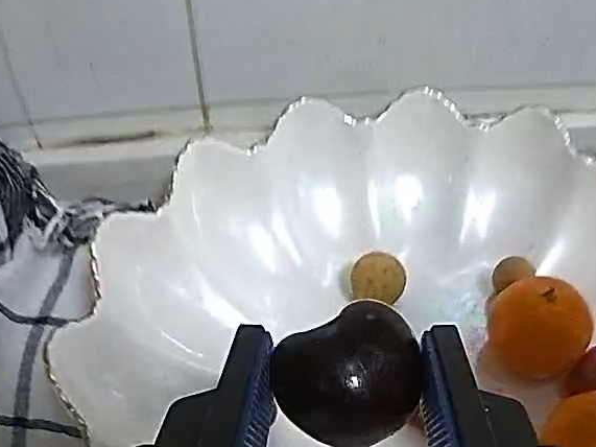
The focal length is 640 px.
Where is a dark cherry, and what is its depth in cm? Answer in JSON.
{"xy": [350, 376], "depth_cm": 11.0}
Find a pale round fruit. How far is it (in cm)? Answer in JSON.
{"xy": [379, 278], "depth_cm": 29.6}
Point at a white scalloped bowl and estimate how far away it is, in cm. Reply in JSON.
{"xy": [257, 235], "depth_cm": 30.4}
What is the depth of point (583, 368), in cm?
26.0
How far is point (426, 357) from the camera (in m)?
0.12
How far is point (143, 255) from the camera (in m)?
0.26
